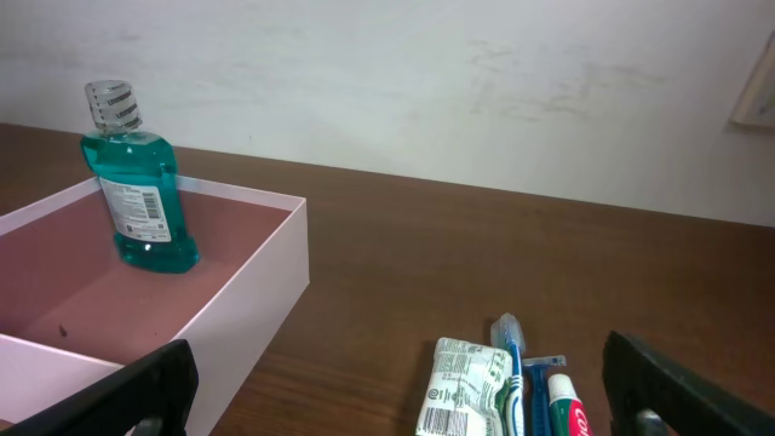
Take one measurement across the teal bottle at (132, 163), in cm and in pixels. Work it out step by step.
Real size ≈ 17.3 cm
Edge pixels: (103, 81), (170, 271)
Size in the image = √((170 - 103)² + (271 - 81)²) = 201 px
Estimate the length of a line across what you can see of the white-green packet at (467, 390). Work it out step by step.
Real size ≈ 5.2 cm
Edge pixels: (428, 386), (505, 394)
Size in the image = √((505 - 428)² + (394 - 386)²) = 77 px
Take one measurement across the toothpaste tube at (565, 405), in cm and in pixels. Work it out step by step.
Real size ≈ 2.0 cm
Edge pixels: (550, 407), (581, 404)
Size in the image = √((581 - 550)² + (407 - 404)²) = 31 px
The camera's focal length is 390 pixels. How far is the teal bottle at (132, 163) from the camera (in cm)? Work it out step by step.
Distance from the camera = focal length × real size / size in the image = 390 × 17.3 / 201 = 33.6 cm
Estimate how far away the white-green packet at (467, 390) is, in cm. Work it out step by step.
Distance from the camera = focal length × real size / size in the image = 390 × 5.2 / 77 = 26.3 cm
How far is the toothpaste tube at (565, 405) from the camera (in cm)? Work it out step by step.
Distance from the camera = focal length × real size / size in the image = 390 × 2.0 / 31 = 25.2 cm
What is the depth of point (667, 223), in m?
0.56
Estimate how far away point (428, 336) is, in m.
0.33
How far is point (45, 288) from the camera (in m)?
0.32
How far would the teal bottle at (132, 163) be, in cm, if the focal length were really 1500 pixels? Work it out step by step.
Distance from the camera = focal length × real size / size in the image = 1500 × 17.3 / 201 = 129.1 cm
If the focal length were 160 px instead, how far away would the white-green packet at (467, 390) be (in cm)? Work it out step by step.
Distance from the camera = focal length × real size / size in the image = 160 × 5.2 / 77 = 10.8 cm
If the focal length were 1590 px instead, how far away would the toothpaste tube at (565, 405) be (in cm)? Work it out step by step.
Distance from the camera = focal length × real size / size in the image = 1590 × 2.0 / 31 = 102.6 cm
